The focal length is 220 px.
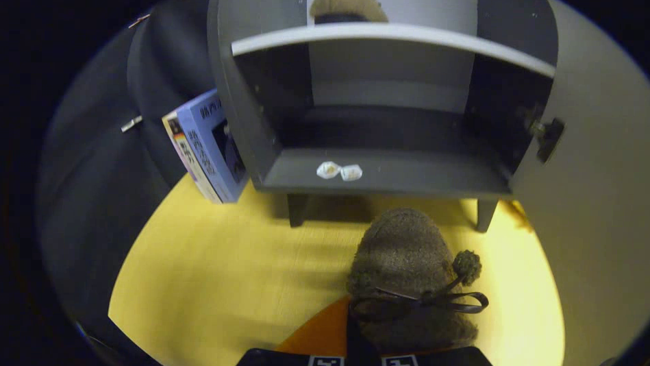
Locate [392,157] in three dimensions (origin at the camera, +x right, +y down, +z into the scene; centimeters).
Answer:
(9.1, -4.2, 29.8)

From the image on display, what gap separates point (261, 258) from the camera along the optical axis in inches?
12.83

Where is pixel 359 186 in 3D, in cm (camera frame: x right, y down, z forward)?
(3.9, 0.4, 25.5)

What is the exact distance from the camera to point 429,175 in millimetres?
258

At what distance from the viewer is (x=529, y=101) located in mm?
165

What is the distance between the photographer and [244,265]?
1.045ft

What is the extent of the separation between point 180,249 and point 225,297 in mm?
164

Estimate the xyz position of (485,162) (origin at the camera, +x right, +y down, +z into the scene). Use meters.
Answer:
(0.233, -0.044, 0.270)

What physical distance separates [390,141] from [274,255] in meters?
0.272

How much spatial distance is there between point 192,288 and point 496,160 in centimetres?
54.2

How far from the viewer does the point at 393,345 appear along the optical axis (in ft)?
0.222

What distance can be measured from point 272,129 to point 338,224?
0.199 m

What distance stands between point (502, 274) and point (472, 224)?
0.117 meters

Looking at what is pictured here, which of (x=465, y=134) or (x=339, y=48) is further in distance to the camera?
(x=339, y=48)

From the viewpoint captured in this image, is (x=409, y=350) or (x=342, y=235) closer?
(x=409, y=350)

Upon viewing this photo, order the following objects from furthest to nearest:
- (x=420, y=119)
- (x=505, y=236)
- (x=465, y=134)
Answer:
1. (x=420, y=119)
2. (x=465, y=134)
3. (x=505, y=236)

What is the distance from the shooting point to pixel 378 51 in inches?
15.44

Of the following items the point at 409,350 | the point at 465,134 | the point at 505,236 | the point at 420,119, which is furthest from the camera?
the point at 420,119

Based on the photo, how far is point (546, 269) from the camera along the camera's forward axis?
0.692 ft

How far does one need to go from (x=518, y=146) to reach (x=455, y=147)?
114 mm

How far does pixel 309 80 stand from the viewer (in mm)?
463

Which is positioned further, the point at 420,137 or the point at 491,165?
the point at 420,137

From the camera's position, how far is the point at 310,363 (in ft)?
0.177
